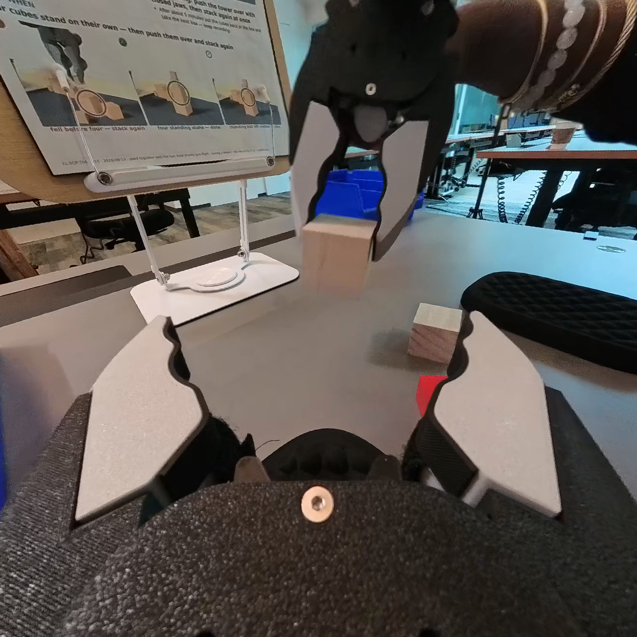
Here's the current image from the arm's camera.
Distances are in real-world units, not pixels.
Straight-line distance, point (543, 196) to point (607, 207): fifty-six centimetres.
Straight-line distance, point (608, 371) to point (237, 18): fifty-four centimetres.
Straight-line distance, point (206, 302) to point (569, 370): forty centimetres.
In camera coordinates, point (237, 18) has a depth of thirty-two centimetres.
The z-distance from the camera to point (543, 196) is one hundred forty-one centimetres.
